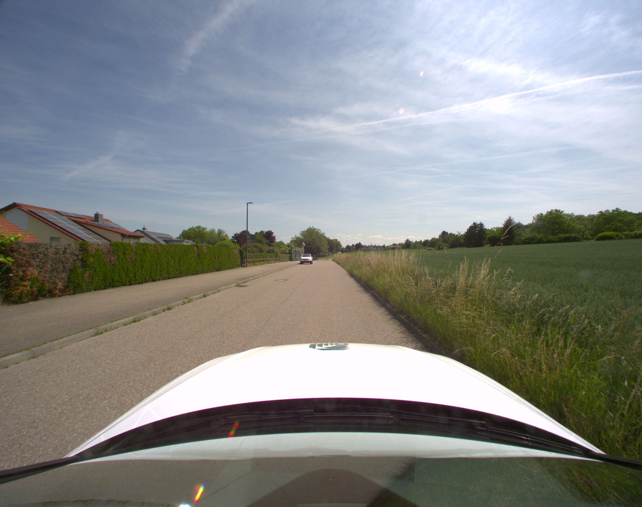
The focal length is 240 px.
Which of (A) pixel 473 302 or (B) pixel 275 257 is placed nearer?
(A) pixel 473 302

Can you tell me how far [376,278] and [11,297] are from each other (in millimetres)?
10471

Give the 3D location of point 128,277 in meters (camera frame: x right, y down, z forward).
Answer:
(-7.88, 1.00, 9.62)

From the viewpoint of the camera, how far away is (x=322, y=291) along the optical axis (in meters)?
9.50

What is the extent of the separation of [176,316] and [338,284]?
704 centimetres

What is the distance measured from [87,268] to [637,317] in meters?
12.5

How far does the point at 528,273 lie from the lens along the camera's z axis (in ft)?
20.2

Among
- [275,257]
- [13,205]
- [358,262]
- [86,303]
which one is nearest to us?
[86,303]

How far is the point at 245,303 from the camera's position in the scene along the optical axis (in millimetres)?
7501

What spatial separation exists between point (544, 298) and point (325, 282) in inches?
398

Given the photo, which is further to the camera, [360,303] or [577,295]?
[360,303]

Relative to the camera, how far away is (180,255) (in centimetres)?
1312

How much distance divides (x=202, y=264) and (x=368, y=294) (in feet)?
37.1

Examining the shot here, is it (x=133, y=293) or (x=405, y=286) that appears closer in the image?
(x=405, y=286)

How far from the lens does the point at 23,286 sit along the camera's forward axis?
6366 mm

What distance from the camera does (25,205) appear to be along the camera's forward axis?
71.6 ft

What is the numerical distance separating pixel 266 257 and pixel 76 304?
25.2 m

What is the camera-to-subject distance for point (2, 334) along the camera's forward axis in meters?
4.15

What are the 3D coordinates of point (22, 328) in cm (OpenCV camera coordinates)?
(-577, 143, 457)

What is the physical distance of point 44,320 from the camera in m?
5.04

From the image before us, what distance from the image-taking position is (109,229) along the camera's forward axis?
2618cm

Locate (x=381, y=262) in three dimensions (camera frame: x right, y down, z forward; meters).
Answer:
(2.26, 0.40, 9.65)

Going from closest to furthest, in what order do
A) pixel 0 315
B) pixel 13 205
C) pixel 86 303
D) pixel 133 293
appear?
pixel 0 315 < pixel 86 303 < pixel 133 293 < pixel 13 205
